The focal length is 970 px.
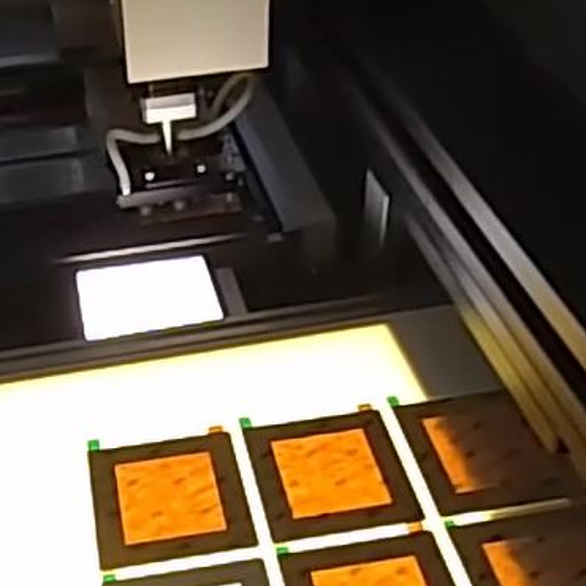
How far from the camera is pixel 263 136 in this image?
2.668 feet

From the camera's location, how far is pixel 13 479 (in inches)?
20.08

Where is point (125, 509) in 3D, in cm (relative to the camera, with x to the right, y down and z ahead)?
(-8.7, 11.3, 49.7)

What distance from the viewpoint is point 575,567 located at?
0.479m

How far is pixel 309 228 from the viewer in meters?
0.740

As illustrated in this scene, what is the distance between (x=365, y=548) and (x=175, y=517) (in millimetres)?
97

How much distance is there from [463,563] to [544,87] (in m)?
0.261

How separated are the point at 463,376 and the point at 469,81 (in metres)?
0.167

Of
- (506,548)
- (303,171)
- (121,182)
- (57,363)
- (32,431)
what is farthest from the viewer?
(303,171)

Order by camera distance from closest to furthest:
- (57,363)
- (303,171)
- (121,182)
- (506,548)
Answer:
(506,548)
(57,363)
(121,182)
(303,171)

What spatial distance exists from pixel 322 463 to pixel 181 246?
24.2 centimetres

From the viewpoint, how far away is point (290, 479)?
51.8 centimetres

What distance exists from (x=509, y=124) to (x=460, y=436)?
169 mm

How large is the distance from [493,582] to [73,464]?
0.735 ft

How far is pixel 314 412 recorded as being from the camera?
1.843 feet

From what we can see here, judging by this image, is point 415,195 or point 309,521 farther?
point 415,195

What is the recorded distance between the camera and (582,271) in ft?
1.437

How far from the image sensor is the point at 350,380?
58.3 centimetres

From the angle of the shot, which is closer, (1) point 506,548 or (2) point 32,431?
(1) point 506,548

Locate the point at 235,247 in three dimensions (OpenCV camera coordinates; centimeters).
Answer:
(-4.2, -3.3, 70.6)

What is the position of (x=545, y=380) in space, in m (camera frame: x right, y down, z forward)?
(0.113, 0.040, 0.454)

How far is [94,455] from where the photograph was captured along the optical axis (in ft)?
1.727
